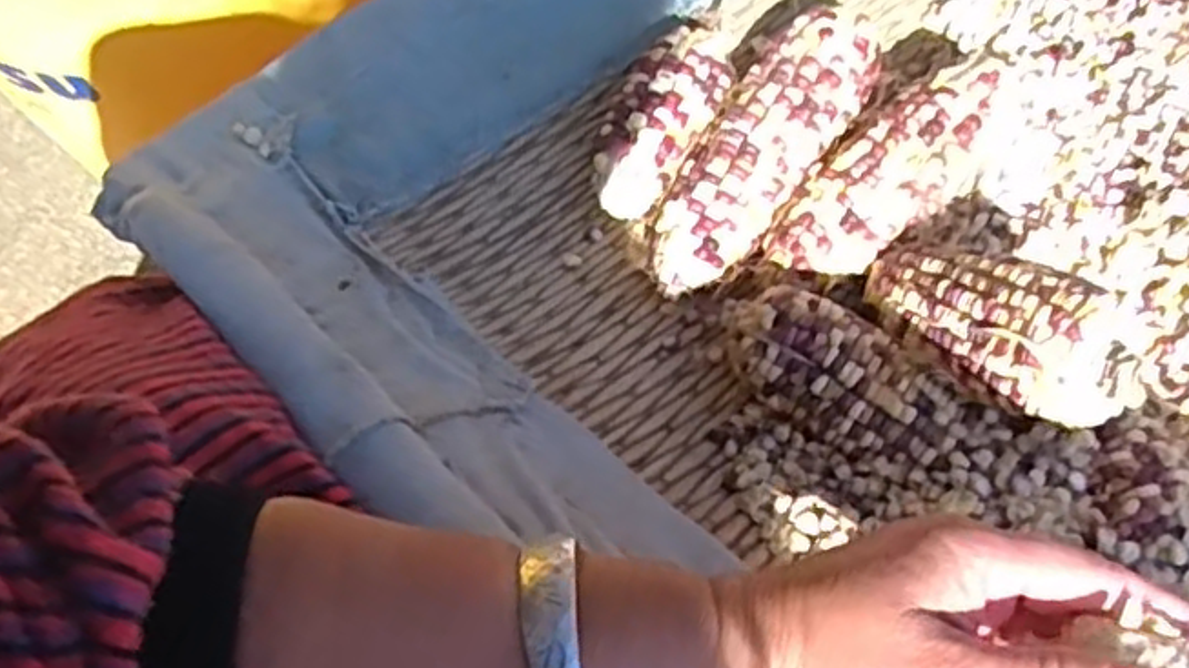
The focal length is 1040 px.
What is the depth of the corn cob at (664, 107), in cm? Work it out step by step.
Opposite edges: (722, 32), (601, 209)
Physical size ≈ 9.8 cm
Apparent size = √((722 - 601)² + (209 - 32)²) = 214 px
Depth = focal length · physical size / apparent size = 1040 · 9.8 / 214 = 47.6 cm
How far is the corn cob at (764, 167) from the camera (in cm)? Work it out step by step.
Opposite edges: (857, 17), (652, 277)
Physical size ≈ 14.9 cm
Apparent size = √((857 - 652)² + (277 - 17)²) = 331 px
Depth = focal length · physical size / apparent size = 1040 · 14.9 / 331 = 46.8 cm
